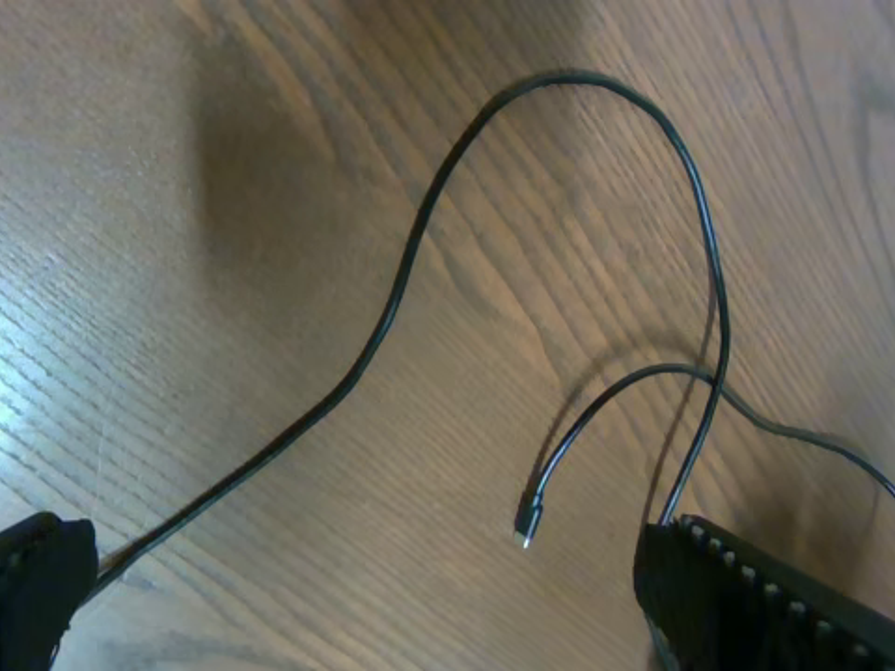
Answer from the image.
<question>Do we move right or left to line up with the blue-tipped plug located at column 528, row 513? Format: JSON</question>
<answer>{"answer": "right"}</answer>
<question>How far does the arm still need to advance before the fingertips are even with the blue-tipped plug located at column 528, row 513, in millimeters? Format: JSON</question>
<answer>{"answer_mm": 172}</answer>
